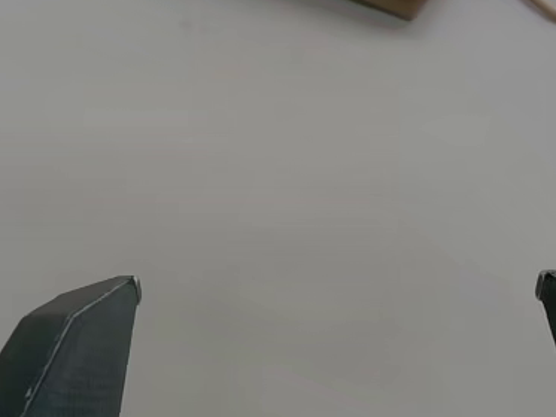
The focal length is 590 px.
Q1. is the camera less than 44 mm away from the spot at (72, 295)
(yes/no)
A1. No

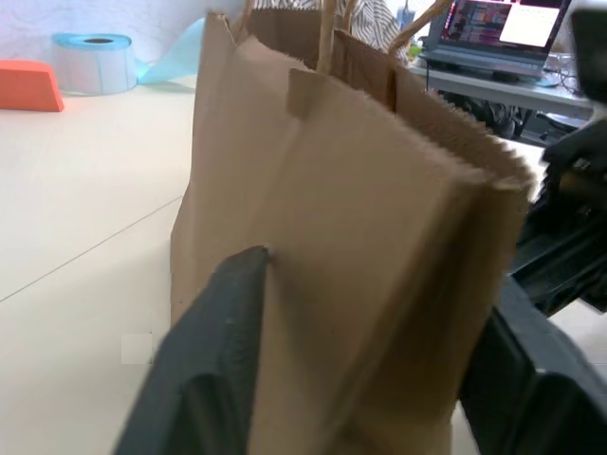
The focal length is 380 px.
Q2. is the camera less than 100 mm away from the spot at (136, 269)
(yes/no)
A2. No

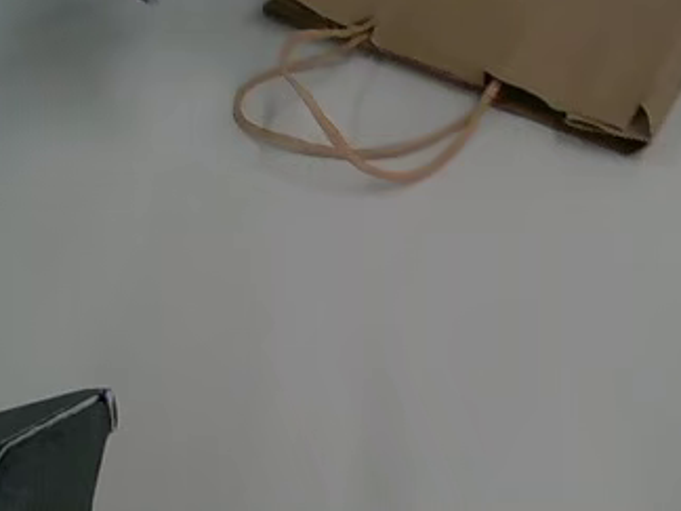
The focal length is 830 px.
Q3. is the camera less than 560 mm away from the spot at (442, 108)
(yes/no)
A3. Yes

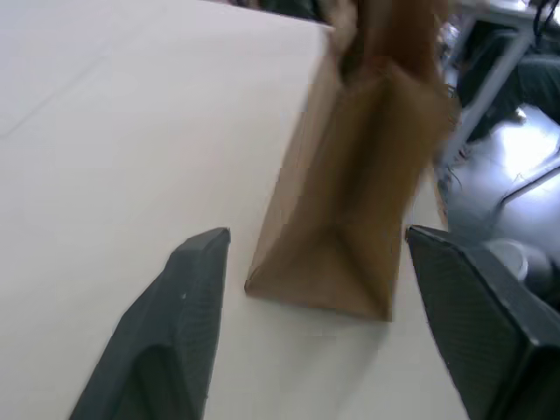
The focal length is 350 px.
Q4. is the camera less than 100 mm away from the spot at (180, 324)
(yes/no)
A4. Yes

